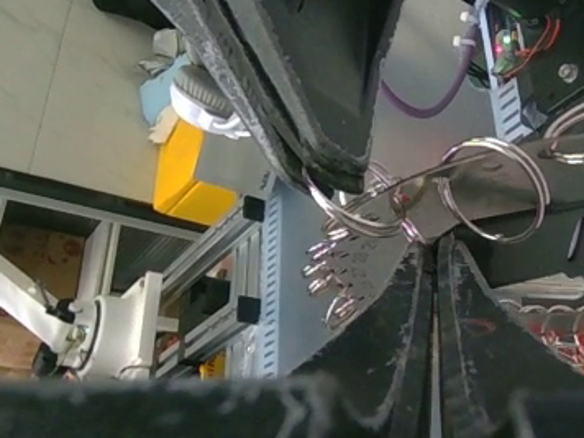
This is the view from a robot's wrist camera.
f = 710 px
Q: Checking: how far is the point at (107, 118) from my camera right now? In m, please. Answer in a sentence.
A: The depth of the point at (107, 118) is 2.805 m.
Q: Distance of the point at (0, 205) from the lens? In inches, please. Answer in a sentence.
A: The point at (0, 205) sits 105.1 in from the camera.
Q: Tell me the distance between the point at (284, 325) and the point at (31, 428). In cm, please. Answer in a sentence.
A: The real-world distance between the point at (284, 325) and the point at (31, 428) is approximately 70.0 cm.
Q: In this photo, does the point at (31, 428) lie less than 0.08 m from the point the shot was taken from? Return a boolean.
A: True
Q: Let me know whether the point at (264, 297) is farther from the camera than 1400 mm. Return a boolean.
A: False
